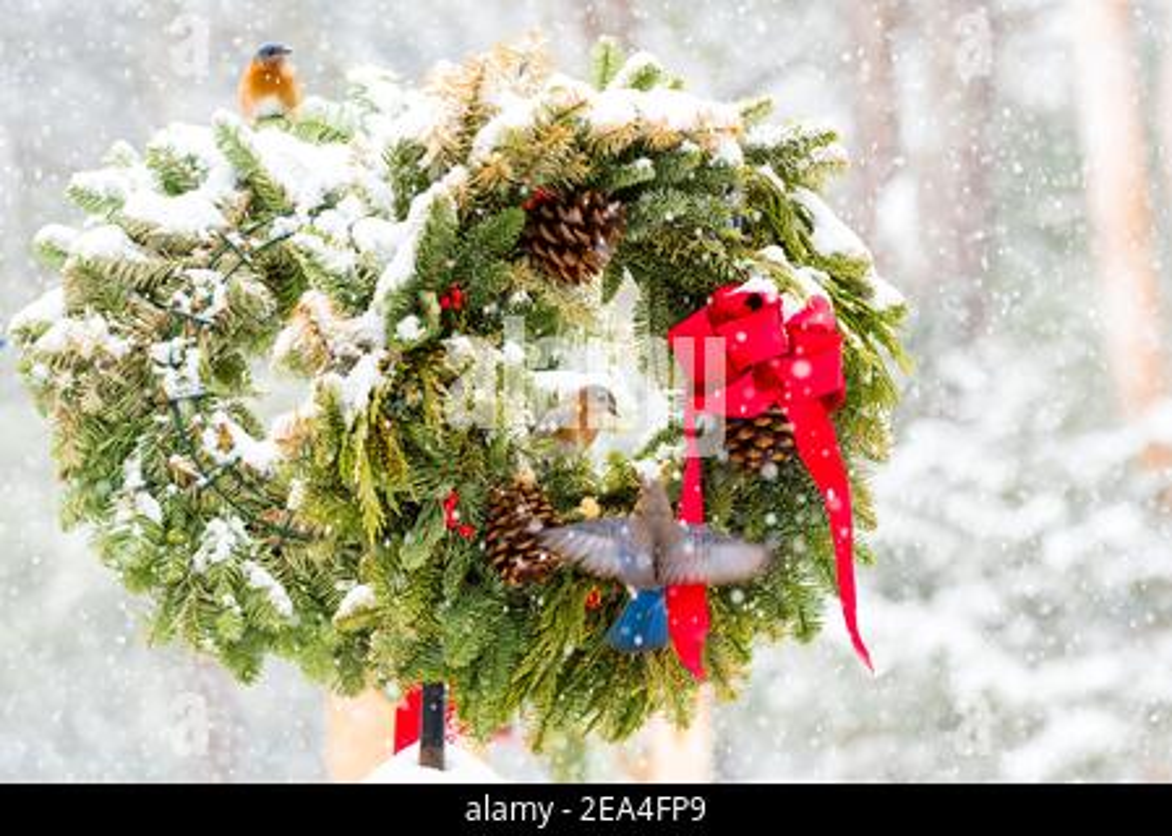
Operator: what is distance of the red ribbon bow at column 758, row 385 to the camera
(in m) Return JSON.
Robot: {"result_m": 2.20}
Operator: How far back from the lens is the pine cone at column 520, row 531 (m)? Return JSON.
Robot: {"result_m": 2.17}
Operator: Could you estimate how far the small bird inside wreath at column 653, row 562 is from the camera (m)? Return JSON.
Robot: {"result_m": 2.17}
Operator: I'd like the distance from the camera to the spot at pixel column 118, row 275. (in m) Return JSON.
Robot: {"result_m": 2.32}
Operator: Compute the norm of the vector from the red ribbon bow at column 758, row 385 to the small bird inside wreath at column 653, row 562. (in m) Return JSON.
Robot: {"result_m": 0.20}
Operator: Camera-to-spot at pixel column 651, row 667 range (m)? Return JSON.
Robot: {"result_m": 2.29}
